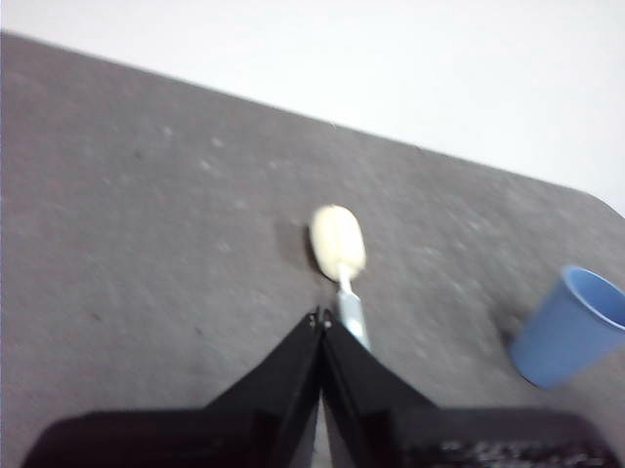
Q: How far are you from the cup? Measure from the fingertips. (Unit: cm)
A: 35.4
